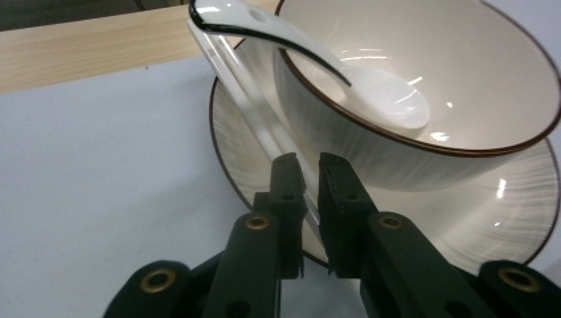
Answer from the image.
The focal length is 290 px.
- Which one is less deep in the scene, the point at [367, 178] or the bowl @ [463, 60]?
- It looks like the point at [367, 178] is nearer.
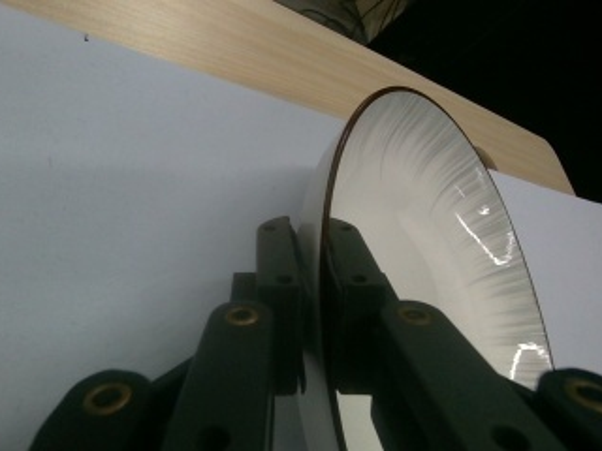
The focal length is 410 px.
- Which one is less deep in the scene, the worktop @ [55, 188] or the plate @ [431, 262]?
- It looks like the worktop is nearer.
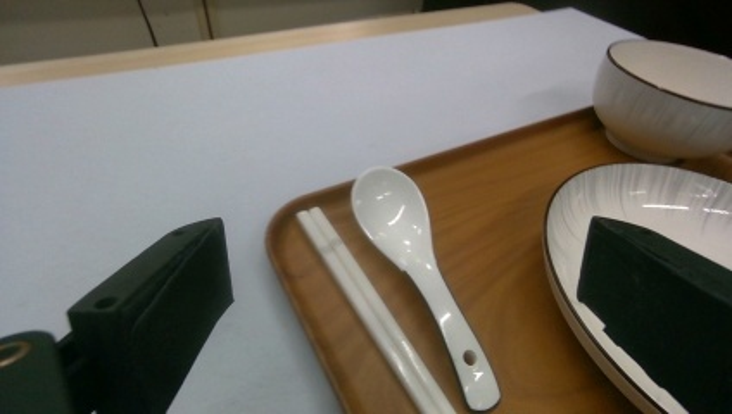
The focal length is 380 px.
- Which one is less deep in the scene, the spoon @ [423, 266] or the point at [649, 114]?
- It looks like the spoon @ [423, 266] is nearer.
